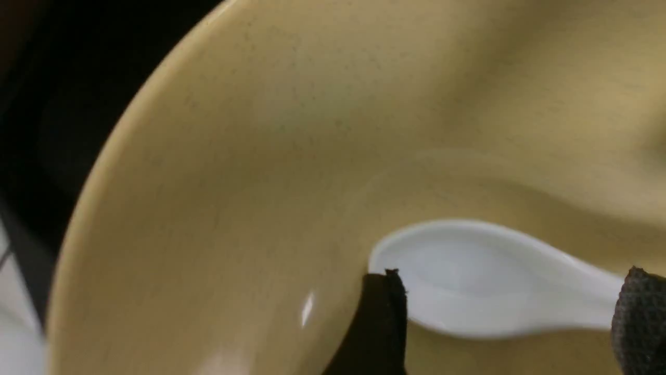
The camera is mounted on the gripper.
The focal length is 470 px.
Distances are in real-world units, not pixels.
[request] Distance from the spot at 440,291 to the spot at 428,314?
[reply] 1.0 cm.
[request] Estimate depth: the spot at 5,344.
[reply] 21.4 cm.
[request] What distance separates the spot at 440,291 from the camera?
[reply] 18.0 cm.
[request] If you stretched a string from the spot at 5,344 straight to the spot at 126,76, how long would it be?
[reply] 13.5 cm.
[request] How far does the spot at 126,76 lie from the point of view of this shot?
[reply] 19.1 cm.
